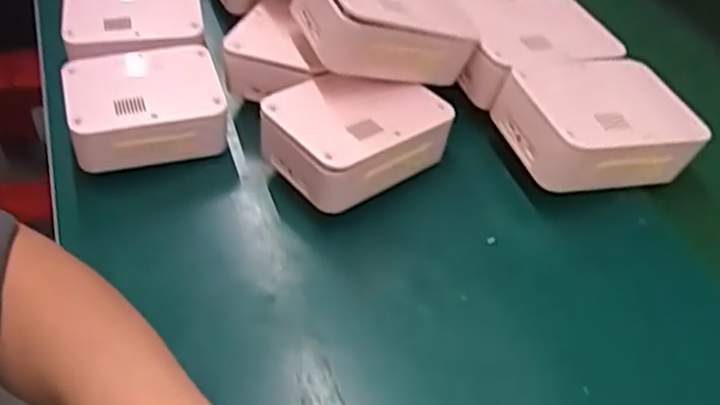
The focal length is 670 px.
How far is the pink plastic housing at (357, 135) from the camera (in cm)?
53.8
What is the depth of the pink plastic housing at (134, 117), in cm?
58.4
